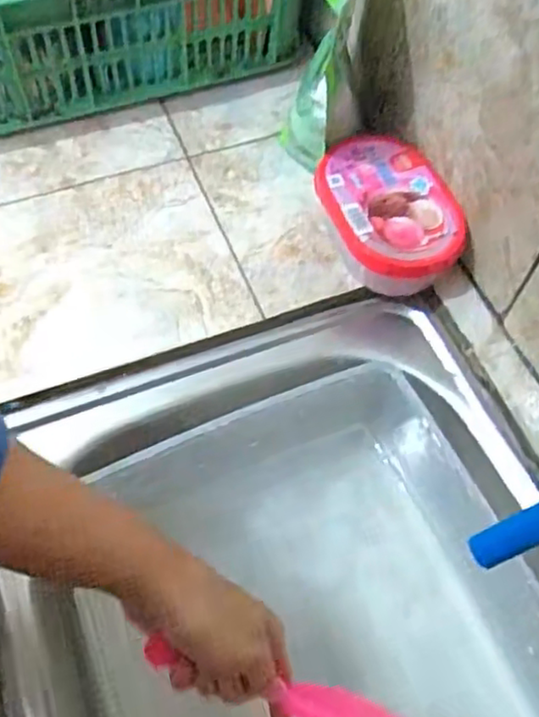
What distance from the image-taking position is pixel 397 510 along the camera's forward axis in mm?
584

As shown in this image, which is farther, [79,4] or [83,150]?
[83,150]

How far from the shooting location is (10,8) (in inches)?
20.42

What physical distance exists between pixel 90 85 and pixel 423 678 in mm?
593

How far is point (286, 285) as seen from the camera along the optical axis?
1.879 feet

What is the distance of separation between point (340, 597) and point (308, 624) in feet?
0.116

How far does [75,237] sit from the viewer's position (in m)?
0.578

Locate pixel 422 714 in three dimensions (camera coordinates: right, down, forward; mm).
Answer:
(120, 279, 543)

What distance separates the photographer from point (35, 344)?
0.528 meters

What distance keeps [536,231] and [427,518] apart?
0.253 metres

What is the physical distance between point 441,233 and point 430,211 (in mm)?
25

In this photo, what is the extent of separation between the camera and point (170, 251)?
57.6 centimetres

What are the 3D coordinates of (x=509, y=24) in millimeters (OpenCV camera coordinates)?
(158, -220, 437)

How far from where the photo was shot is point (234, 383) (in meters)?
0.552

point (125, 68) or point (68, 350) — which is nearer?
point (68, 350)

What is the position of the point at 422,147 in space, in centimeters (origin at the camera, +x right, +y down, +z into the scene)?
(13.2, -18.2, 57.8)

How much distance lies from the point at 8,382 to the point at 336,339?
0.264 m

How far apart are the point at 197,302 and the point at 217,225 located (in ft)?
0.273

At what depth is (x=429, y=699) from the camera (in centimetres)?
54.6

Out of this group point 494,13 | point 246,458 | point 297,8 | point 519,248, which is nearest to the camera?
point 494,13

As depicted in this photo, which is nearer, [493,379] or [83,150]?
[493,379]

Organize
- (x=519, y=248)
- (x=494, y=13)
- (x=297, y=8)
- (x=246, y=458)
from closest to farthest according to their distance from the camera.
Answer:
(x=494, y=13), (x=519, y=248), (x=246, y=458), (x=297, y=8)

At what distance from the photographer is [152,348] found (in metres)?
0.530
